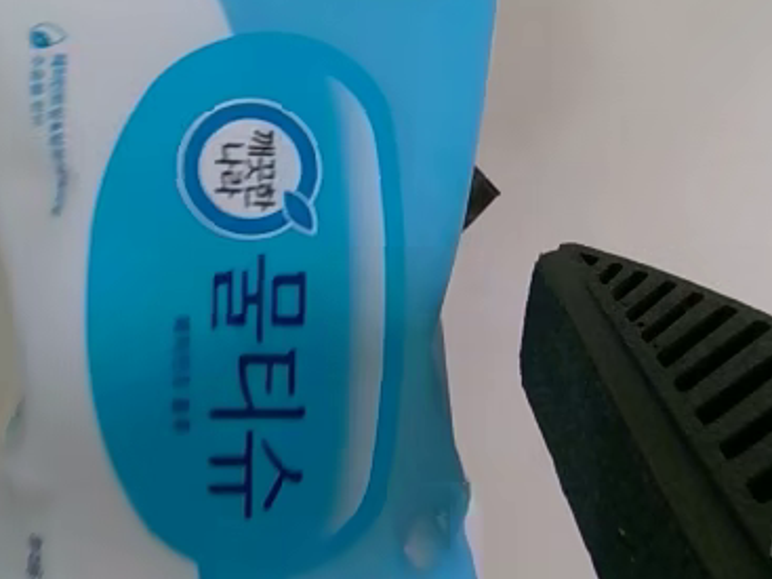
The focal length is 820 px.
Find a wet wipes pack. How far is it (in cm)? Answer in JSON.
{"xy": [232, 76], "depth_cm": 11.5}
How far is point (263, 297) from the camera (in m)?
0.115
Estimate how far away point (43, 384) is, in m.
0.117
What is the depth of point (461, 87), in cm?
11.9
